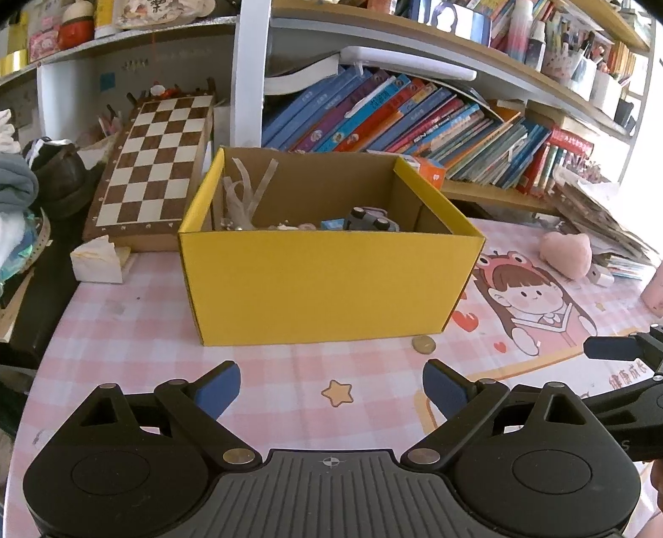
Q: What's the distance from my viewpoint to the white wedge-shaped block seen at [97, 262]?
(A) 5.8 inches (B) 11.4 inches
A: (B) 11.4 inches
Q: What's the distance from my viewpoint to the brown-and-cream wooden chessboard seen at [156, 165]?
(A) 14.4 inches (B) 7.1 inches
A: (A) 14.4 inches
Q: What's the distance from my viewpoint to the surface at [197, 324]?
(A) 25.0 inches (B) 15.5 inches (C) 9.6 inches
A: (C) 9.6 inches
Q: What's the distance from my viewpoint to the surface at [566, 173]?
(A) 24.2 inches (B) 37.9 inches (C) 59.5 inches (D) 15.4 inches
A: (A) 24.2 inches
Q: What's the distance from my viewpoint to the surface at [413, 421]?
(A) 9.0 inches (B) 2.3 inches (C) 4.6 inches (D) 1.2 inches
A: (A) 9.0 inches
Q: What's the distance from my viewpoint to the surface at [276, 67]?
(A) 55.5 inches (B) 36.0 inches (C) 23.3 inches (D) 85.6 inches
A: (C) 23.3 inches
